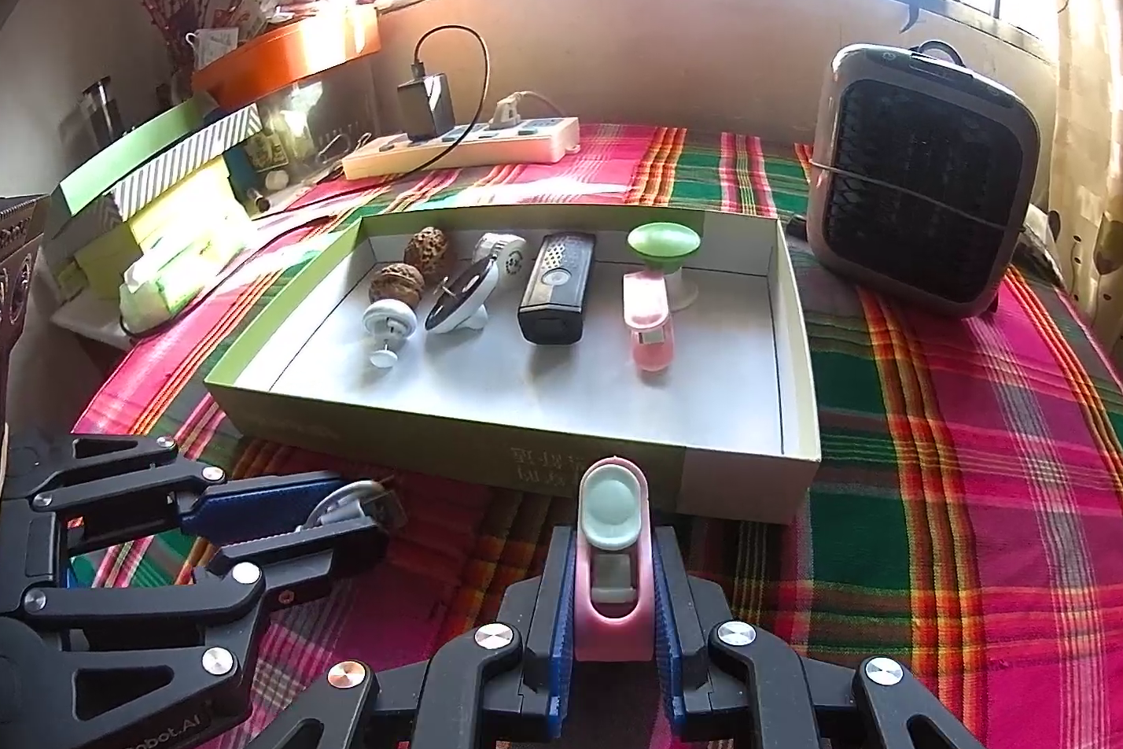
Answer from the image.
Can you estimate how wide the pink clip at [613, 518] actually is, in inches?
About 0.7 in
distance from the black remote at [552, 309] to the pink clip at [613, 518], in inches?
About 4.1 in
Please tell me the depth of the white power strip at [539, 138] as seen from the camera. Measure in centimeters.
About 36.3 cm
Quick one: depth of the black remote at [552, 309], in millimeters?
About 189 mm
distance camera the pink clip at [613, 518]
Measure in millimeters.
About 111 mm
